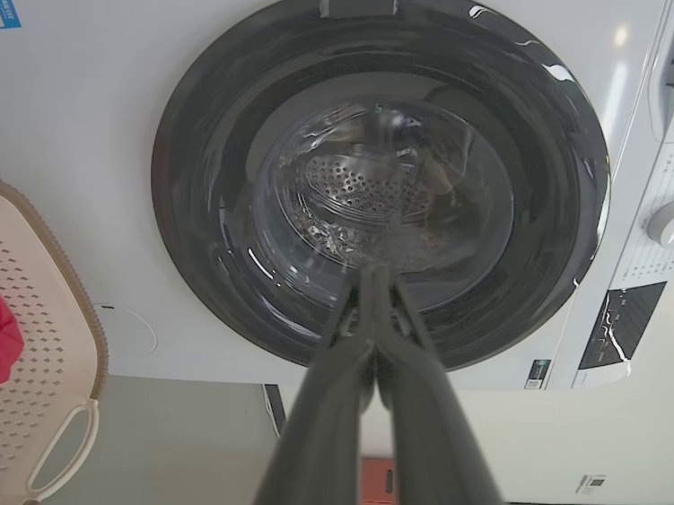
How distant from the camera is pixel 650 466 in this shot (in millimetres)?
1164

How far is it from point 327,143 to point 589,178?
0.887 feet

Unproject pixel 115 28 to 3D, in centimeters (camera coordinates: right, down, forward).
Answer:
(-20.7, -21.0, 40.5)

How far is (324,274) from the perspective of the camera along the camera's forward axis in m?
0.585

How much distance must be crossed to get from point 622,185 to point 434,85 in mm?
231

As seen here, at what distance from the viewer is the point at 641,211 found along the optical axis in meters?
0.446

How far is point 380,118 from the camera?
17.56 inches

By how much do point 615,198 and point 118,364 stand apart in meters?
0.749

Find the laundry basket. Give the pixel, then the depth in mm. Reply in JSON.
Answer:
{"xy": [21, 282], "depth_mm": 501}

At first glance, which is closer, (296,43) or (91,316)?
(296,43)

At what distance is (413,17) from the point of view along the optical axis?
0.337 metres

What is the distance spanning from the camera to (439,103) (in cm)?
40.2

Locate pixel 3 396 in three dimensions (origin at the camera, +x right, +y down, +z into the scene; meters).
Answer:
(-0.372, 0.161, 0.523)

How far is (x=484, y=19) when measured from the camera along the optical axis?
0.333 metres

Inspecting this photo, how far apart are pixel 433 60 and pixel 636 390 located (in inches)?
40.49

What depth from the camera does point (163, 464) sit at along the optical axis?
0.966 meters

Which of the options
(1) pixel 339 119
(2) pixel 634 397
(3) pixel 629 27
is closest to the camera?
(3) pixel 629 27

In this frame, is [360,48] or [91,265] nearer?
[360,48]
